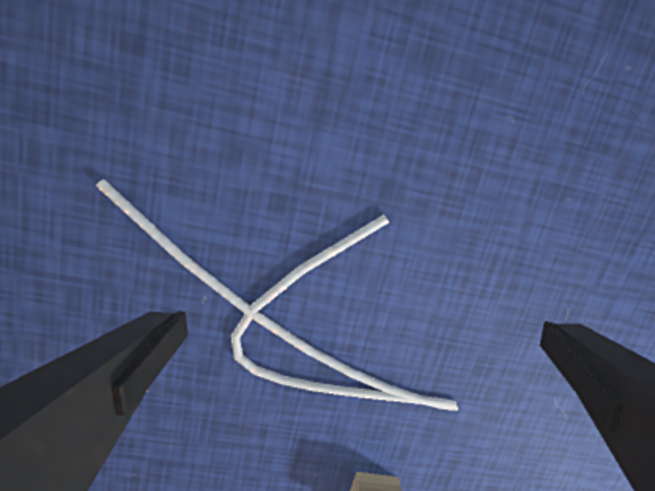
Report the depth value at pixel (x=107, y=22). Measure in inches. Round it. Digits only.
8

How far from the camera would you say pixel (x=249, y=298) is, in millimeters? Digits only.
246

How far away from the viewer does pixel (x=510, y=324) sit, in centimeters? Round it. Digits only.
26

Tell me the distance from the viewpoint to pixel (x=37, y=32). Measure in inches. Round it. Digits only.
8

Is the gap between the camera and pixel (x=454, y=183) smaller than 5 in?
no

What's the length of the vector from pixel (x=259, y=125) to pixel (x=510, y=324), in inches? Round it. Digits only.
8

